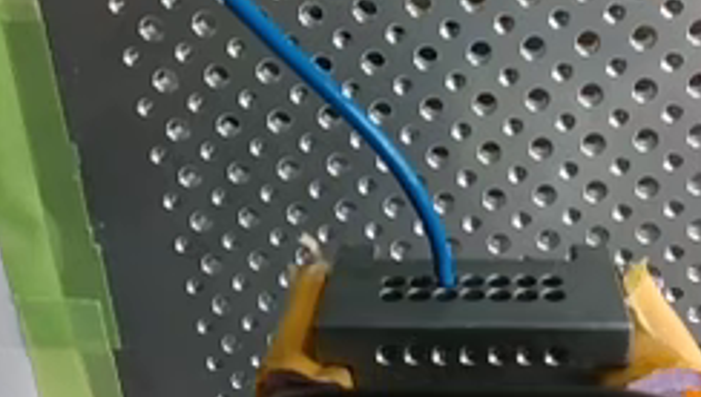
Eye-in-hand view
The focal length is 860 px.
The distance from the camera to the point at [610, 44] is 30.7cm.
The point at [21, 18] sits 33.8cm from the camera.
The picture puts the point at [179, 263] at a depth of 37.6cm.
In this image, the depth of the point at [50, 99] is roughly 35.1cm.
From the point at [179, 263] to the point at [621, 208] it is 18.5cm.
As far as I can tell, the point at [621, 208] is 33.7cm from the camera.
